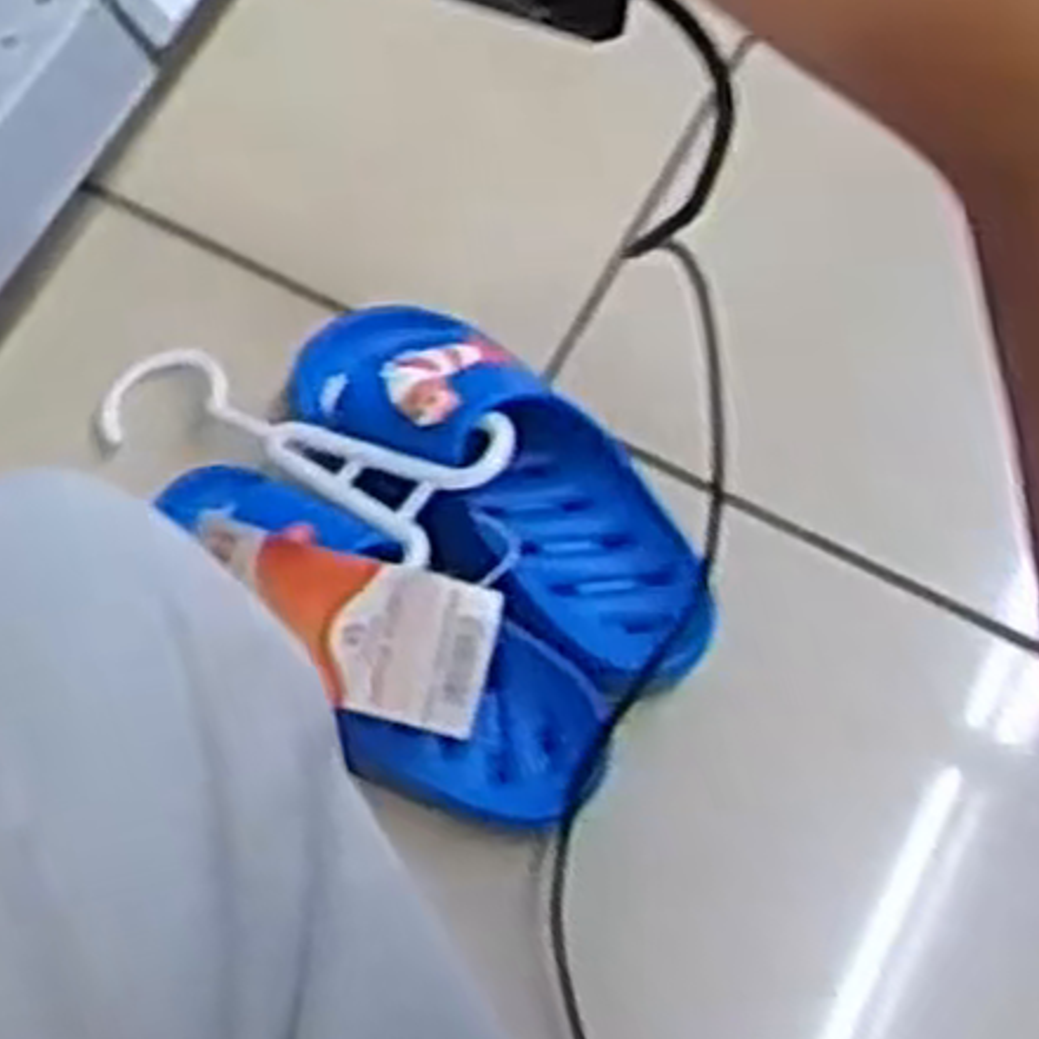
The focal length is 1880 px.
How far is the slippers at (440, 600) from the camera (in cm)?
78.8
